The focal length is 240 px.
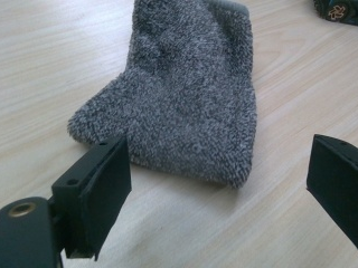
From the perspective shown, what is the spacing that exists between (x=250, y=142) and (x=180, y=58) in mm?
76

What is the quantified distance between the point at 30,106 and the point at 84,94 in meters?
0.037

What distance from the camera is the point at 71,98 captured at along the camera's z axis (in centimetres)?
18.6

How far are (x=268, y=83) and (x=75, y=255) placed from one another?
0.193 metres

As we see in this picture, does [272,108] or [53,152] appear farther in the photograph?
[272,108]

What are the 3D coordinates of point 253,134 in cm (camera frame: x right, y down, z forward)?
(4.2, 0.0, 13.4)

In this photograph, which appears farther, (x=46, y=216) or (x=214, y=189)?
(x=214, y=189)

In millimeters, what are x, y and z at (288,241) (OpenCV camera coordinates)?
(64, 63, 137)

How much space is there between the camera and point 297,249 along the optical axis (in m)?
0.135

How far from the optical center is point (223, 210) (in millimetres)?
145

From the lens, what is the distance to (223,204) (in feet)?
0.485

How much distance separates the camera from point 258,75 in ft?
0.701

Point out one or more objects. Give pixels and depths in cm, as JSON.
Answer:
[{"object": "sock", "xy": [181, 94], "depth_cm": 15.3}]

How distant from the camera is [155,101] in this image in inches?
6.07

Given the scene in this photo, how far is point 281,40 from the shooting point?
0.245 m

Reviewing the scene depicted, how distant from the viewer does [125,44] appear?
0.739 ft

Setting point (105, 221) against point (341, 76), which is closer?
point (105, 221)

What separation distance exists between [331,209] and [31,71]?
0.220m
